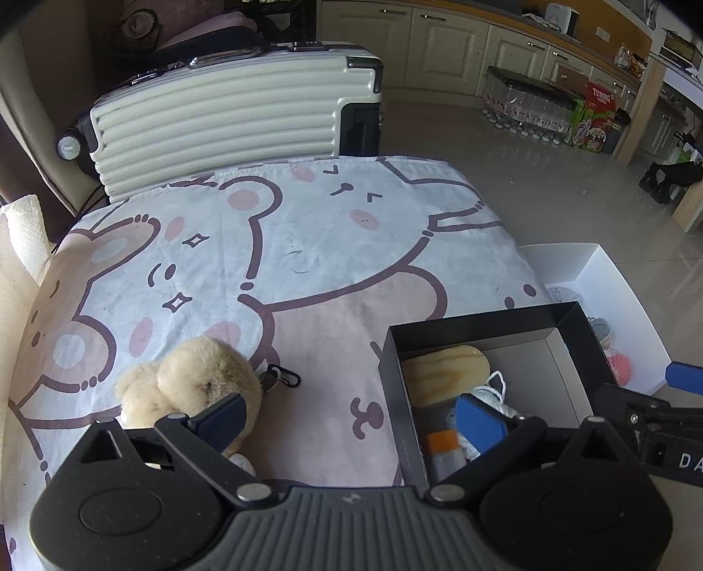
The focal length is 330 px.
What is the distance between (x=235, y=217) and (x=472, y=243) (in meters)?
0.317

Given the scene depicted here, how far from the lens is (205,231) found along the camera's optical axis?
0.395 meters

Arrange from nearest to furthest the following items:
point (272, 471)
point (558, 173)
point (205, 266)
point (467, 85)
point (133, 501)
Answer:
point (133, 501)
point (272, 471)
point (205, 266)
point (558, 173)
point (467, 85)

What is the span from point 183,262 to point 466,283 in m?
0.339

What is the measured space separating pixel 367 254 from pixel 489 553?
1.165 ft

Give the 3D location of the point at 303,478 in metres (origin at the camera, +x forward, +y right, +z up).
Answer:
(0.239, -0.038, -0.126)

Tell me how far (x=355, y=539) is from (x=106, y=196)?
68.5 centimetres

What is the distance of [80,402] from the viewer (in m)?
0.255

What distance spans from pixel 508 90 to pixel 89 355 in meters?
1.470

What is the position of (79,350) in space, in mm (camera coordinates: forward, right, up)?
(289, -322, -36)

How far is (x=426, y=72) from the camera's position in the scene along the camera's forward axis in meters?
1.058

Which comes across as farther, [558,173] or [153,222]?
[558,173]

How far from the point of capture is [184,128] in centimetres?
38.7

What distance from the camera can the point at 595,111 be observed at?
0.969 m

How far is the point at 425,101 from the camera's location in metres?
1.174

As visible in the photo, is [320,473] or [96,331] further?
[96,331]

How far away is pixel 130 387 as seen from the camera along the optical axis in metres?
0.216

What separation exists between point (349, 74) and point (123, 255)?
1.363 ft

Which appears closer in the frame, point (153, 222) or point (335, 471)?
point (335, 471)

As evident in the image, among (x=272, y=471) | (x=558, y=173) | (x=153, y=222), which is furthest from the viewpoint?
(x=558, y=173)

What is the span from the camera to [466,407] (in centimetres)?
12.8

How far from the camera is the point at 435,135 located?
98.1 cm

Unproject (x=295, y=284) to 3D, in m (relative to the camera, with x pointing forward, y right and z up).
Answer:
(0.346, -0.059, 0.038)
